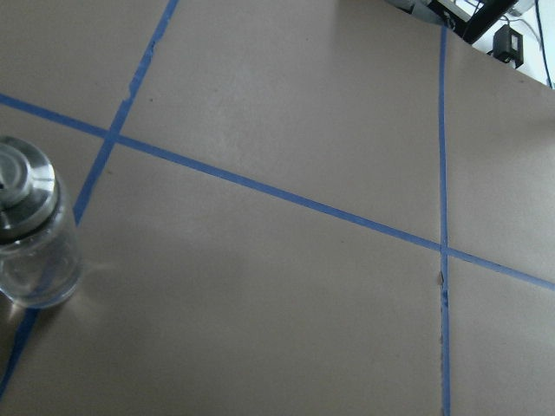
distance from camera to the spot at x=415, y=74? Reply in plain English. The estimated depth of the spot at x=415, y=74 from the camera is 23.7 inches.
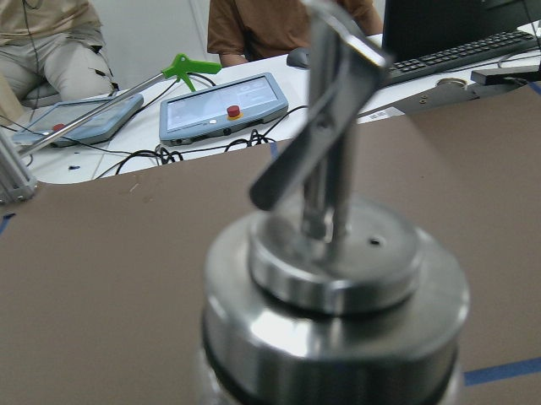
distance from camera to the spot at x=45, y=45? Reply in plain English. The estimated depth of the spot at x=45, y=45 from the camera is 55.0 inches.
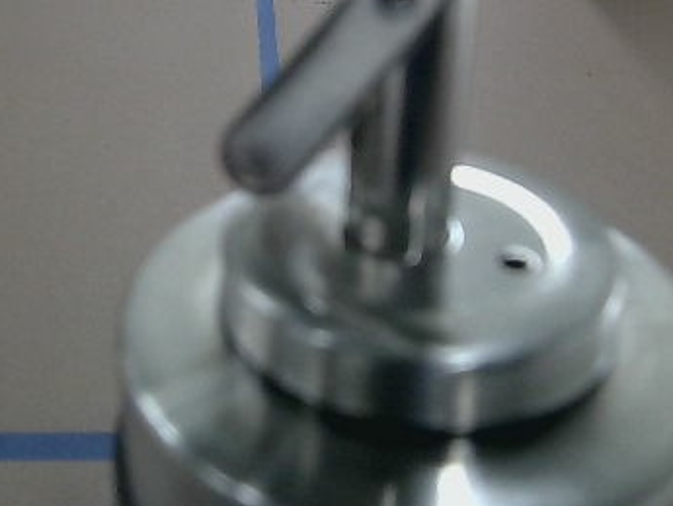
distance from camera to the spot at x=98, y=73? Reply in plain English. The estimated depth of the spot at x=98, y=73 from the camera is 17.4 inches.
